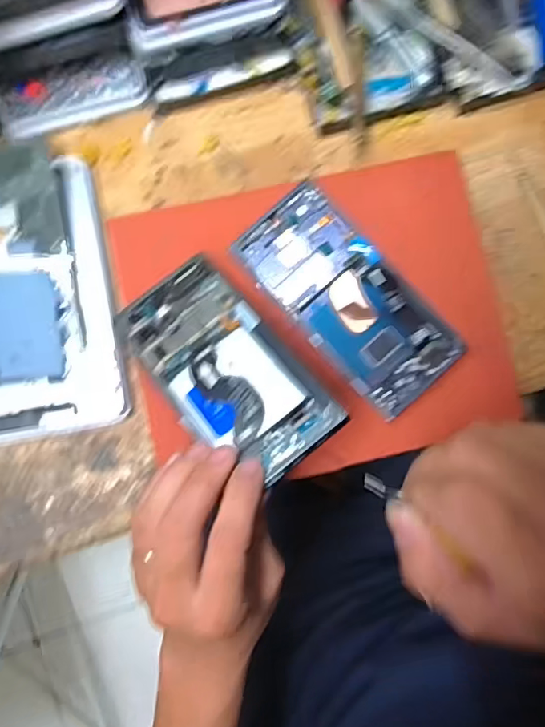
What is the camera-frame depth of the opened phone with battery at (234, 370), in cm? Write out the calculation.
Opposite edges: (149, 290), (300, 461)
Real size parallel to the image plane ≈ 14.0 cm
Size in the image = √((300 − 149)² + (461 − 290)²) = 228 px
Focal length ≈ 520 px
Depth = focal length × real size / size in the image = 520 × 14.0 / 228 = 31.9 cm
